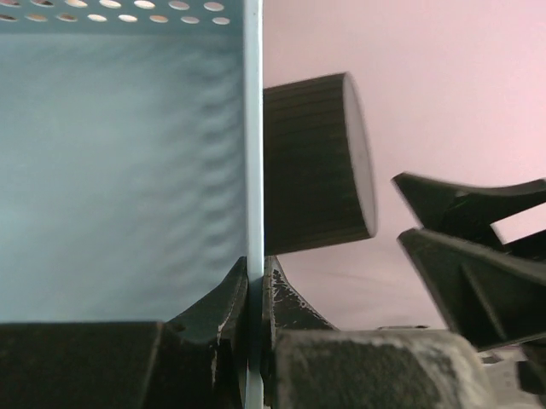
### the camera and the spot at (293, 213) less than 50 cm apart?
yep

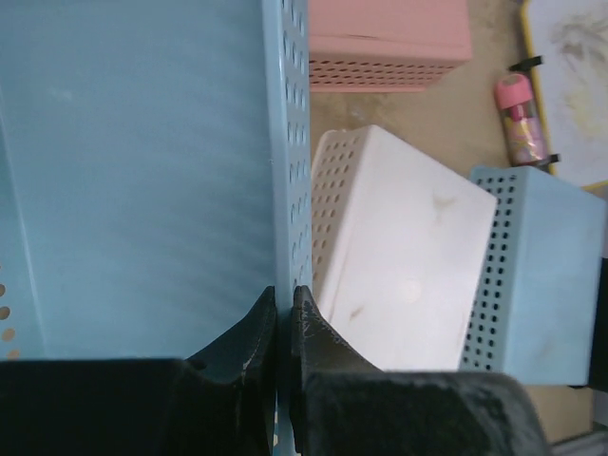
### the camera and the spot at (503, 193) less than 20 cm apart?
nope

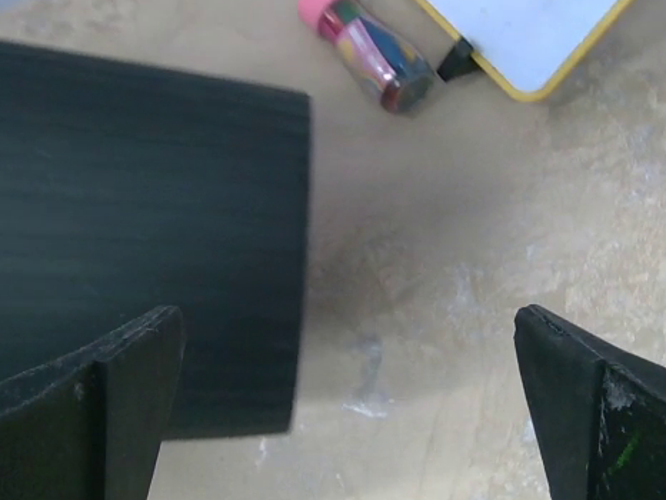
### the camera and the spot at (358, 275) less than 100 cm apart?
yep

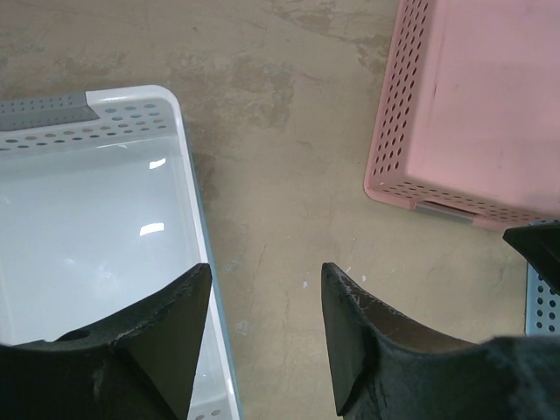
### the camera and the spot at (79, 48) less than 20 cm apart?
nope

